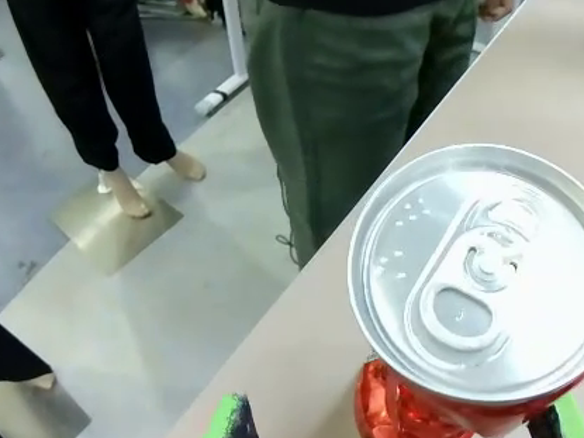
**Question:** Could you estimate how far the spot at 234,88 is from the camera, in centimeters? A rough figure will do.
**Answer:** 193cm

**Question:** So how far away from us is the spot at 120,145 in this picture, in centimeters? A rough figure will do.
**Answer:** 176cm

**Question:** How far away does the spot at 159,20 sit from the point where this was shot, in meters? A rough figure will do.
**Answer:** 2.48m

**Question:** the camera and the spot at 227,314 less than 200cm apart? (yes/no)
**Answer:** yes

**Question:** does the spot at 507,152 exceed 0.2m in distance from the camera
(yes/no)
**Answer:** no

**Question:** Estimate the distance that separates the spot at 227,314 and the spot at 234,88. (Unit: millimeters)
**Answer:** 1009mm

